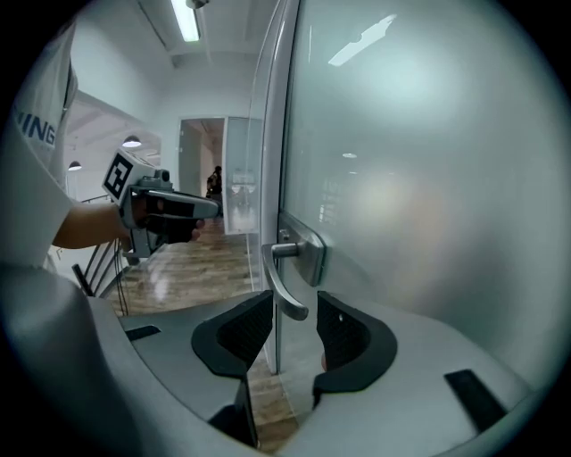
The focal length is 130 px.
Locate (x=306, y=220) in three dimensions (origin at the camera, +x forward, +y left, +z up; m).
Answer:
(0.224, -0.032, 0.008)

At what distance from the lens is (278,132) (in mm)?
245

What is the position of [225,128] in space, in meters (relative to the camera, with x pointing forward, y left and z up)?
(1.846, 1.045, 1.630)

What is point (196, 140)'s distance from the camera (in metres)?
2.084

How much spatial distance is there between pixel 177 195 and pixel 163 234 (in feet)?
0.304

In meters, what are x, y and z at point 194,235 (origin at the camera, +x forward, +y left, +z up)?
(0.203, 0.160, -0.017)

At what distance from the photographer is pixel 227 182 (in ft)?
6.954

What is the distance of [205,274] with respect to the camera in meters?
1.363

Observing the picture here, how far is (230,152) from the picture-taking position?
1990 millimetres

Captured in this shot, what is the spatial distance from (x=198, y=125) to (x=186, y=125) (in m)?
0.238

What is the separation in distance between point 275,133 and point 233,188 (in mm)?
2173

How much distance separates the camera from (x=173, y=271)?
136.9 centimetres

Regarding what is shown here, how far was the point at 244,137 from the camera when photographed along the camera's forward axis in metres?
1.975

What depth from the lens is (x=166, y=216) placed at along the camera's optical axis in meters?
0.153

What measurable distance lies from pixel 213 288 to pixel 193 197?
1363 millimetres

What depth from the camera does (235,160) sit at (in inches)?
80.61
